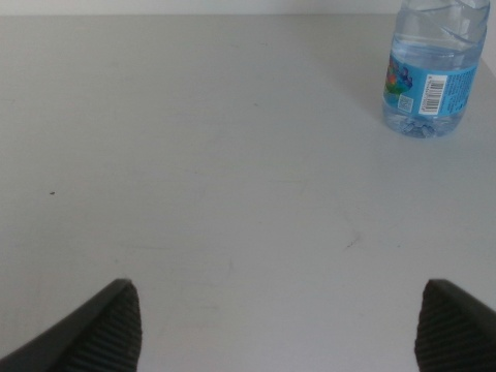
1. Distance the end effector must still advance to draw even with the bottle at [438, 37]?
1) 160 millimeters
2) 237 millimeters
2) 237 millimeters
2. how much do we translate the arm in the plane at right angles to the fingers to target the bottle at [438, 37]
1) right: 117 millimeters; up: 54 millimeters
2) left: 117 millimeters; down: 54 millimeters
3) right: 117 millimeters; down: 54 millimeters
4) left: 117 millimeters; up: 54 millimeters
1) right: 117 millimeters; up: 54 millimeters
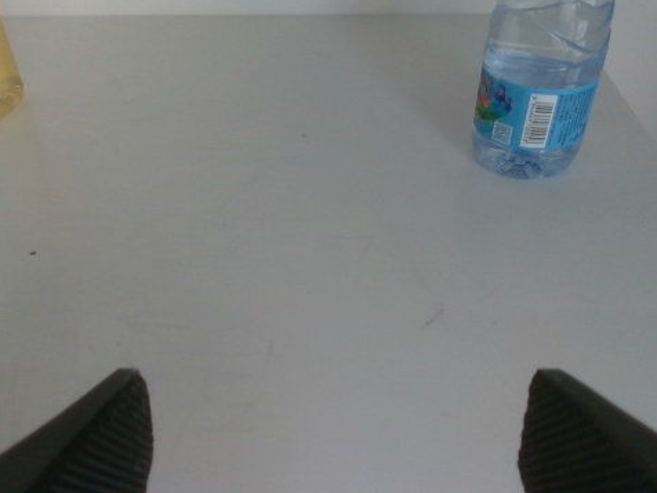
3. Distance the end effector must still advance to draw even with the bottle at [550, 29]?
1) 461 millimeters
2) 235 millimeters
2) 235 millimeters
4. how much do we translate the arm in the plane at right angles to the fingers to target the bottle at [550, 29]
1) right: 115 millimeters; down: 62 millimeters
2) left: 115 millimeters; up: 62 millimeters
3) right: 115 millimeters; up: 62 millimeters
4) left: 115 millimeters; down: 62 millimeters
3) right: 115 millimeters; up: 62 millimeters
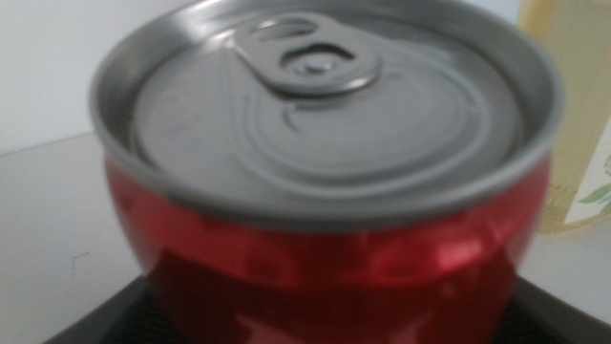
5. Distance the end effector must still advance to draw even with the can at [326, 129]?
1) 198 millimeters
2) 115 millimeters
3) 342 millimeters
1) 198 millimeters
6. how much do we translate the arm in the plane at right angles to the fingers to target the bottle at [567, 24]
1) left: 105 millimeters; up: 65 millimeters
2) left: 105 millimeters; down: 65 millimeters
3) right: 105 millimeters; up: 65 millimeters
4) right: 105 millimeters; down: 65 millimeters
3) right: 105 millimeters; up: 65 millimeters
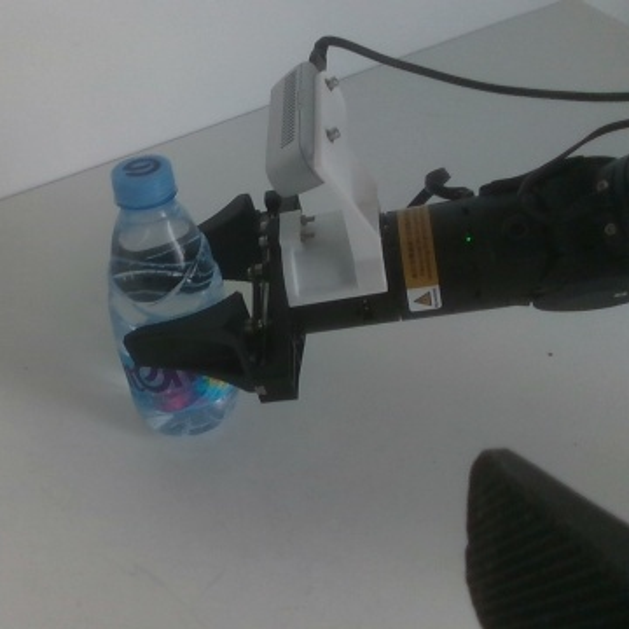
7. Distance the end effector must still advance to draw even with the bottle at [165, 276]?
1) 135 millimeters
2) 269 millimeters
2) 269 millimeters
